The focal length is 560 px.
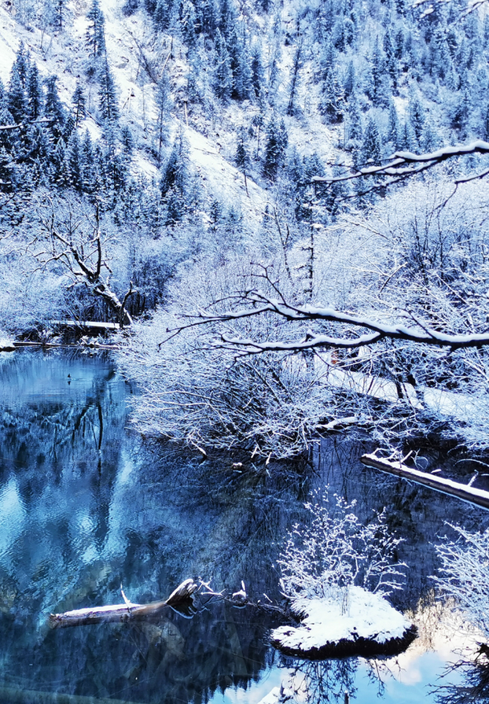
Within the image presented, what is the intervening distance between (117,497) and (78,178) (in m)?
47.0

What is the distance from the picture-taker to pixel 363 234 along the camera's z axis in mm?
24820

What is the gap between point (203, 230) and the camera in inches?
1966

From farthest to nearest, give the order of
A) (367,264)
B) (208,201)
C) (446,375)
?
1. (208,201)
2. (367,264)
3. (446,375)

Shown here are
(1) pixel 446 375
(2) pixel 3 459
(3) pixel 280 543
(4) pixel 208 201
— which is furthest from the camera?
(4) pixel 208 201

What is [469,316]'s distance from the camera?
9.37 metres

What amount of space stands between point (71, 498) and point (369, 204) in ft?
58.7

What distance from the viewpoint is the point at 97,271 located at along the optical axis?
2876 centimetres

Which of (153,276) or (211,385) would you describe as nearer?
(211,385)

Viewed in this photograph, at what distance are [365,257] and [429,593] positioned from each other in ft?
50.3

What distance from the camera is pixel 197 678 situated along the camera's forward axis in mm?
5595

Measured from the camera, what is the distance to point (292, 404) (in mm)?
12249

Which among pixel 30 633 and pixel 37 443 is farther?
pixel 37 443

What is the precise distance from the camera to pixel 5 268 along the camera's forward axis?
1544 inches

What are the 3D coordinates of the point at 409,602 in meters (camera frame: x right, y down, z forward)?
(2.04, 3.08, 6.86)

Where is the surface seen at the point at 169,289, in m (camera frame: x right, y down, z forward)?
(-4.60, -3.86, 34.10)

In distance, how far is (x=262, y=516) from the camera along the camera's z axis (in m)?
9.79

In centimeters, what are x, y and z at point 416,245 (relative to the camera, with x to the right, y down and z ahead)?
(591, -365, 1915)

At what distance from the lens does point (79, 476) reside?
11732 millimetres

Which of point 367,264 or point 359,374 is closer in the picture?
point 359,374

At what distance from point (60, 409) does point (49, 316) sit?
21042mm

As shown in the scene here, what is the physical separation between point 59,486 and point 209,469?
3147 mm

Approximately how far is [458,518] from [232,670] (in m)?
5.32
